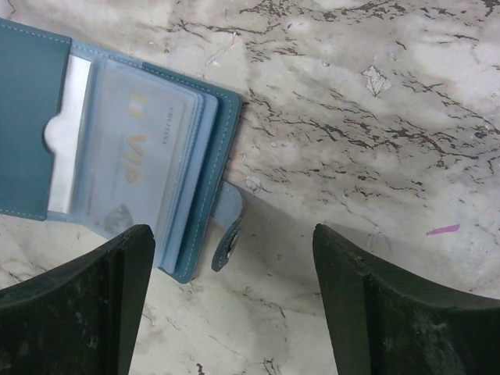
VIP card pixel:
(137, 149)
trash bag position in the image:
No trash bag in view.
